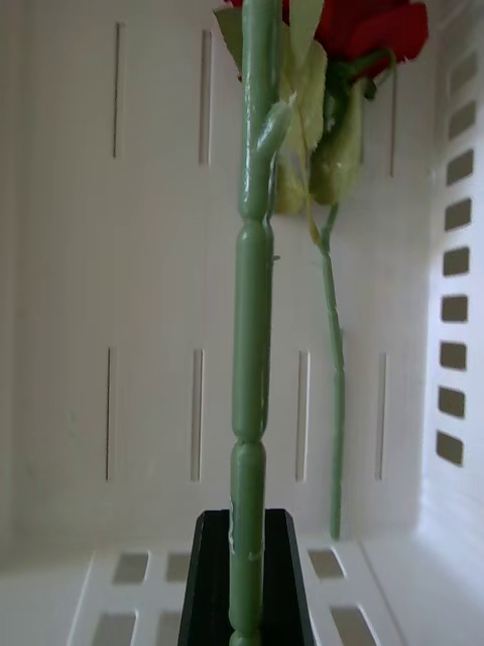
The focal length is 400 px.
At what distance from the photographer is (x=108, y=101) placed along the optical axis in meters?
0.214

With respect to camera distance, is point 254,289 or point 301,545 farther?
point 301,545

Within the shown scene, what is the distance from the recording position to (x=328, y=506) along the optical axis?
0.746 ft

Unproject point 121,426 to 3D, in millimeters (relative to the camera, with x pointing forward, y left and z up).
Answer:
(217, 63, -56)

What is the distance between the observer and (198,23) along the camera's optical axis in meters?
0.216

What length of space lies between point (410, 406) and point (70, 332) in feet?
0.646

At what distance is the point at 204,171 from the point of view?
219mm

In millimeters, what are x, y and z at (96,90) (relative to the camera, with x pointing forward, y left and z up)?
(213, 76, 127)

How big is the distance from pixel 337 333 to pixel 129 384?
119mm

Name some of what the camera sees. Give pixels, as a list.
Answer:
- red rose stem [252,333]

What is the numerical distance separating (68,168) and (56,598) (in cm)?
21.3

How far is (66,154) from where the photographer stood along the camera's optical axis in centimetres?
21.2

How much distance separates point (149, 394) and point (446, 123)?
0.716 ft

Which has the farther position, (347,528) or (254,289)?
(347,528)

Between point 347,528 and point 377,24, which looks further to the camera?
point 347,528

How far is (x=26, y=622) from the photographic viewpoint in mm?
168

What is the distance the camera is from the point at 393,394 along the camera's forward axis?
230 millimetres

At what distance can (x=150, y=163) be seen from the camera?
21.6 cm
